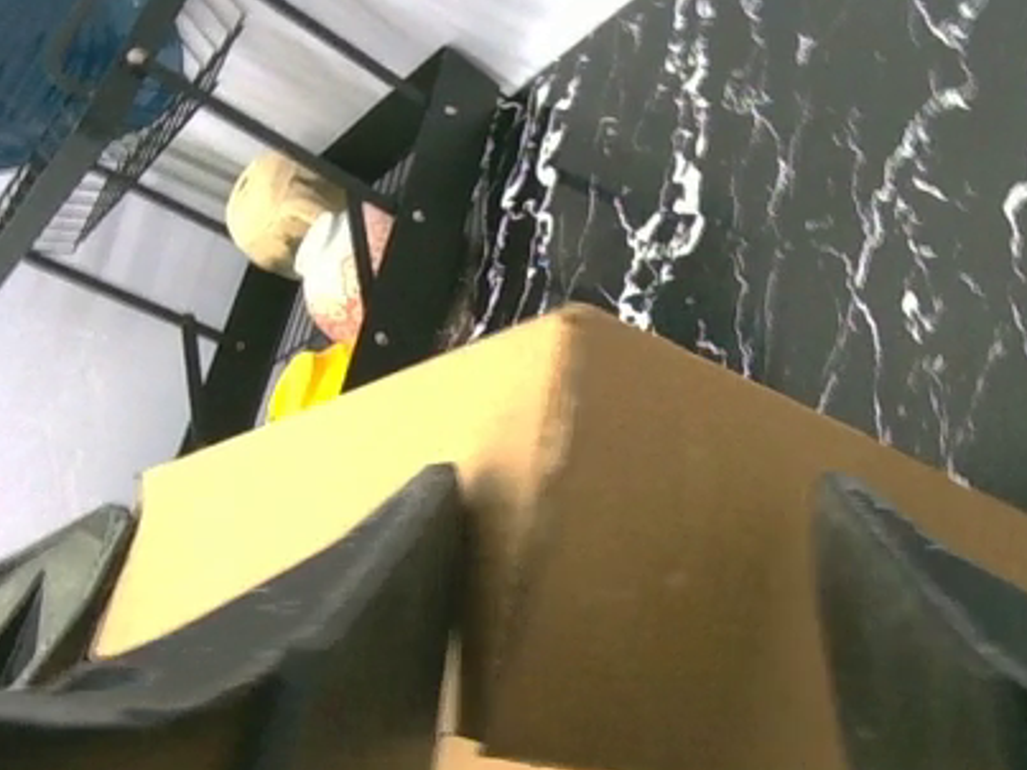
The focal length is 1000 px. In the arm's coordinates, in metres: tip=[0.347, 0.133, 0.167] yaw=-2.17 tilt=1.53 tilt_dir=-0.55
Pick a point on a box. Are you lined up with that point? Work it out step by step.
Box: pixel (638, 633)
Spot straight below the gripper: (640, 495)
Gap right in the picture ≈ 0.002 m
Gap up in the picture ≈ -0.023 m
Picture right, in the arm's axes = (cos(yaw), sin(yaw)) = (cos(-2.17), sin(-2.17)) = (-0.564, -0.826)
Picture up, in the arm's axes = (-sin(yaw), cos(yaw)) = (0.826, -0.564)
Move = gap right × picture right + gap up × picture up = 0.002 × (-0.564, -0.826) + (-0.023) × (0.826, -0.564) = (-0.020, 0.011) m
Goal = tip + move = (0.347, 0.133) + (-0.020, 0.011) = (0.327, 0.144) m
Length of the move = √((-0.020)² + 0.011²) = 0.023 m
Lined up (within 0.02 m)? 0.023 ≥ 0.02, so no
